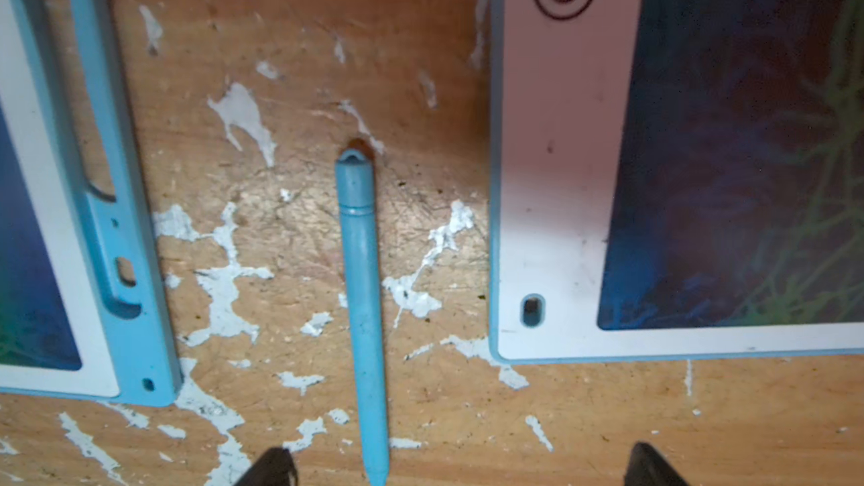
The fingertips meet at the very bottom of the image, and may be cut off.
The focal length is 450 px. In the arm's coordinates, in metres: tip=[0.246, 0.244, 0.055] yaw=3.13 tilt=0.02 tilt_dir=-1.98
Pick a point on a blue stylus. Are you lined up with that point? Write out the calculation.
Blue stylus: at (356, 188)
Where the gripper would land: (465, 337)
Gap right in the picture: about -0.027 m
Gap up in the picture: about 0.046 m
Picture right, in the arm's axes = (cos(yaw), sin(yaw)) = (cos(3.13), sin(3.13)) = (-1.000, 0.012)
Picture up, in the arm's axes = (-sin(yaw), cos(yaw)) = (-0.012, -1.000)
Move = gap right * picture right + gap up * picture up = -0.027 * (-1.000, 0.012) + 0.046 * (-0.012, -1.000) = (0.026, -0.046) m
Goal = tip + move = (0.246, 0.244) + (0.026, -0.046) = (0.272, 0.198) m
Length of the move = sqrt(0.026^2 + (-0.046)^2) = 0.053 m
Lined up (within 0.02 m)? 0.053 >= 0.02, so no
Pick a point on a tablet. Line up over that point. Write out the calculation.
Tablet: at (807, 17)
Where the gripper would land: (465, 337)
Gap right in the picture: about 0.071 m
Gap up in the picture: about 0.082 m
Picture right, in the arm's axes = (cos(yaw), sin(yaw)) = (cos(3.13), sin(3.13)) = (-1.000, 0.012)
Picture up, in the arm's axes = (-sin(yaw), cos(yaw)) = (-0.012, -1.000)
Move = gap right * picture right + gap up * picture up = 0.071 * (-1.000, 0.012) + 0.082 * (-0.012, -1.000) = (-0.072, -0.081) m
Goal = tip + move = (0.246, 0.244) + (-0.072, -0.081) = (0.174, 0.163) m
Length of the move = sqrt((-0.072)^2 + (-0.081)^2) = 0.108 m
Lined up already (within 0.02 m)? 0.108 >= 0.02, so no
